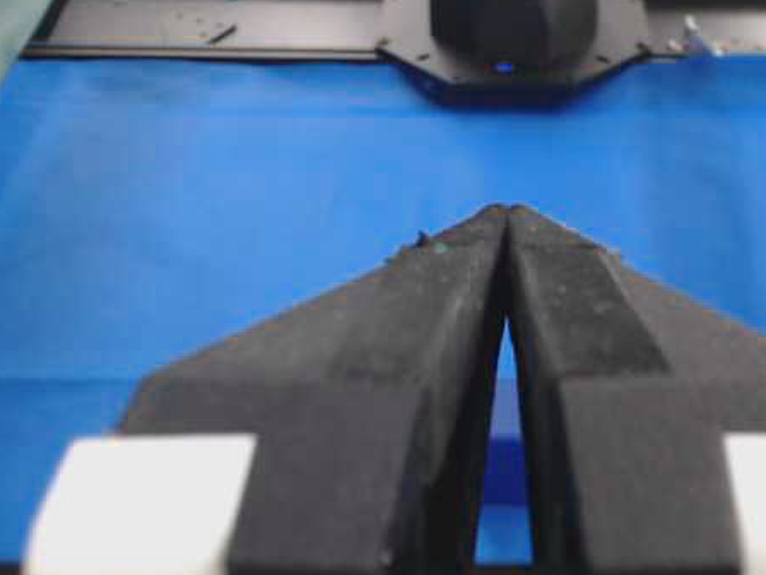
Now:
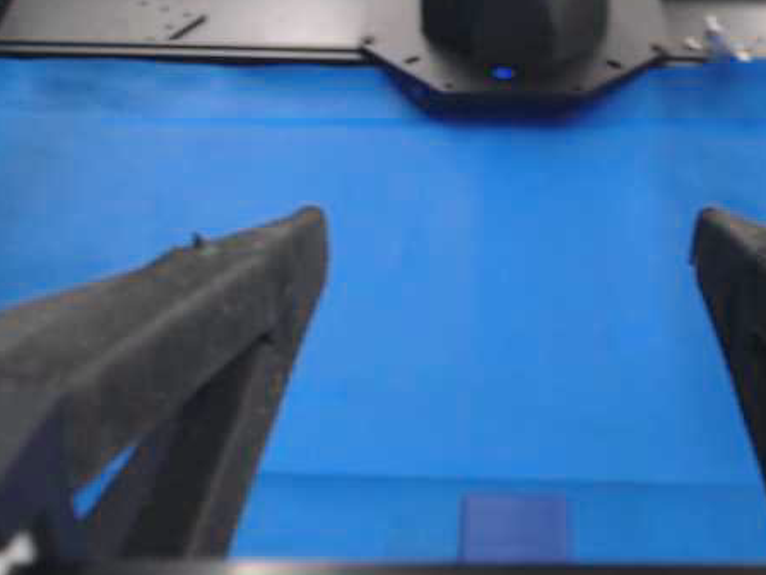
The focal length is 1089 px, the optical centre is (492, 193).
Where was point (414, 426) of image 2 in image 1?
hidden
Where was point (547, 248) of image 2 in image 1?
[544, 211]
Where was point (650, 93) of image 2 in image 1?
[636, 84]
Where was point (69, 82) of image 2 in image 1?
[117, 80]
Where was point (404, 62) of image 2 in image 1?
[416, 59]
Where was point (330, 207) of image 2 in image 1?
[353, 180]
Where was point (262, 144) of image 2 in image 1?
[291, 130]
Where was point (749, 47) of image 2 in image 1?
[724, 46]
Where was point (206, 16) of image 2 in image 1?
[236, 25]
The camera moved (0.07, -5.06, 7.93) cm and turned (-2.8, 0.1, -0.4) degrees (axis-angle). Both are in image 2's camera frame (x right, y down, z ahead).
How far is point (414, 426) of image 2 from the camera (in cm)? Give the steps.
Match in image 1: hidden, so can't triangulate
Depth by eye ≈ 48.1 cm
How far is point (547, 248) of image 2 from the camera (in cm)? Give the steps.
Match in image 1: (544, 211)
Lens distortion: small
Without the rotation = (544, 211) rotated by (2.8, -0.1, 0.4) degrees = (542, 158)
Disparity in y = 158 − 248 = -90 px
Pixels from centre = 158 − 193 = -35 px
Depth = (focal length × move down − pixels from centre × move ahead) ÷ disparity = (1089 × (-5.06) − (-35) × 7.93) ÷ (-90) = (-5510.34 − (-277.55)) ÷ (-90) = -5232.79 ÷ (-90) = 58.1 cm
